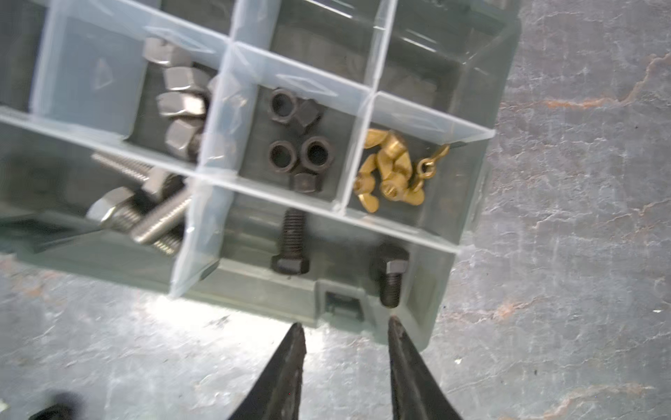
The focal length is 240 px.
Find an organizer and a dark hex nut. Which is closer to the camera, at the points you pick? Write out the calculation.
Organizer: at (404, 66), depth: about 17.6 cm
Dark hex nut: at (308, 112), depth: about 15.1 cm
Compare the depths: 15.1 < 17.6
Closer: dark hex nut
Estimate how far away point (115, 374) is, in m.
0.173
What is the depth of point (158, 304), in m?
0.173
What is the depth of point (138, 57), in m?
0.152
